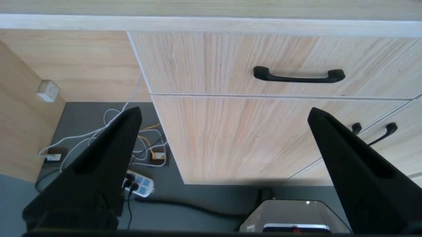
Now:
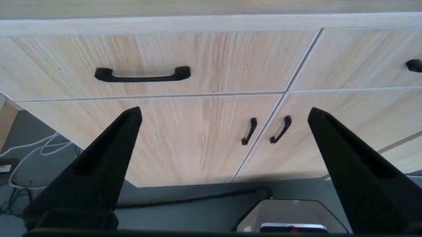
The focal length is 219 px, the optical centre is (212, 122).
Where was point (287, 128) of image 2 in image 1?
[389, 134]
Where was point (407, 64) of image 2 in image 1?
out of view
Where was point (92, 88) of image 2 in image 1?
[233, 85]
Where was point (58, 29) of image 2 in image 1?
[256, 28]
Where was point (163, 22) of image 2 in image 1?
[360, 25]
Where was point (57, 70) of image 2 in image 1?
[218, 66]
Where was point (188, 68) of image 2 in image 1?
[342, 71]
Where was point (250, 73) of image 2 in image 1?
[395, 79]
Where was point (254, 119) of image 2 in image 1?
[358, 124]
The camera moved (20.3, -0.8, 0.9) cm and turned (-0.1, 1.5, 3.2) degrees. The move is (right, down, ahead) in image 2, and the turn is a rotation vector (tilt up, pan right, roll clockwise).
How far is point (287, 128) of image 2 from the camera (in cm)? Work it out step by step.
Match in image 1: (389, 134)
Lens distortion: small
Without the rotation = (389, 134) rotated by (0.1, -1.5, -3.2) degrees = (380, 124)
Disparity in x = 380 - 287 = 93 px
Pixels from centre = 380 - 212 = 168 px
Depth = (focal length * move right - pixels from centre * move ahead) / disparity = (219 * 20.3 - 168 * 0.9) / 93 = (4445.7 - 151.2) / 93 = 4294.5 / 93 = 46.2 cm
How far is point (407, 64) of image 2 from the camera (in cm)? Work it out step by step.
Match in image 1: out of view, so can't triangulate
Depth ≈ 32.8 cm
